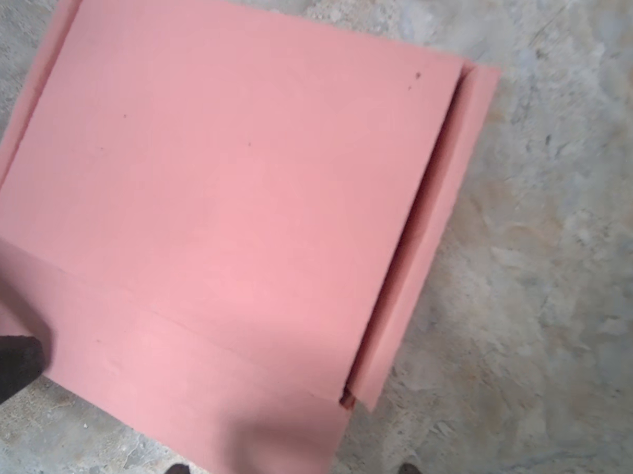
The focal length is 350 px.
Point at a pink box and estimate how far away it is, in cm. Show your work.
Pixel: (218, 196)
Opposite edges: (128, 424), (289, 17)
Size in the image = √((289 − 128)² + (424 − 17)²) = 438 px
Physical size ≈ 13.9 cm
Depth = focal length × physical size / size in the image = 350 × 13.9 / 438 = 11.1 cm
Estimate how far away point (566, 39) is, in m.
0.138
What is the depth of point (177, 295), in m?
0.114
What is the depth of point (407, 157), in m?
0.103
